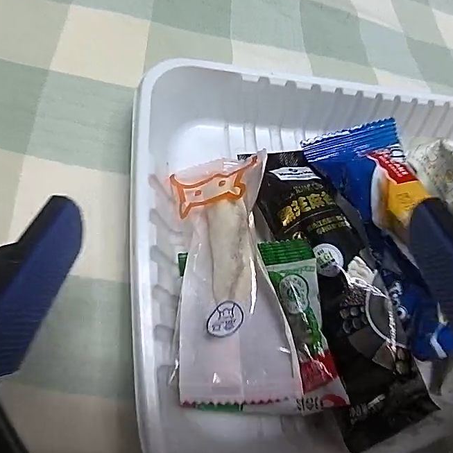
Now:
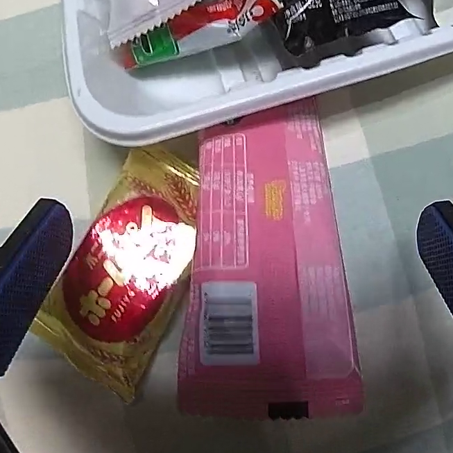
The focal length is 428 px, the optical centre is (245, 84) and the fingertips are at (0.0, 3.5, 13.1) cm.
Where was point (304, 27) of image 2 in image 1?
[362, 423]
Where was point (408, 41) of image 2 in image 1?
[425, 432]
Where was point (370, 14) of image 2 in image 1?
[406, 406]
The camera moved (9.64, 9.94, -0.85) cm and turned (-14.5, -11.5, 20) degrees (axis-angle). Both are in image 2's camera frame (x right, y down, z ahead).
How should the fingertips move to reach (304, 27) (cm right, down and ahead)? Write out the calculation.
Match in image 1: (362, 423)
Lens distortion: too large to triangulate
Estimated depth ≈ 15.4 cm
Right of the camera = (x - centre x) * depth / focal length = (304 - 245) * 15.4 / 428 = 2.1 cm
Down from the camera = (y - centre y) * depth / focal length = (27 - 84) * 15.4 / 428 = -2.1 cm
Offset = (right, down, depth) - fingertips = (2.1, -2.1, 15.4) - (0.0, 3.5, 13.1) = (2.1, -5.6, 2.3) cm
If I closed now, would that point be between the fingertips? no
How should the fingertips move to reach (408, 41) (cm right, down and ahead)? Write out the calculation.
Match in image 1: (425, 432)
Lens distortion: too large to triangulate
Estimated depth ≈ 15.1 cm
Right of the camera ≈ 6.1 cm
Down from the camera ≈ -1.6 cm
Offset = (right, down, depth) - fingertips = (6.1, -1.6, 15.1) - (0.0, 3.5, 13.1) = (6.1, -5.1, 2.0) cm
If I closed now, would that point be between the fingertips? no
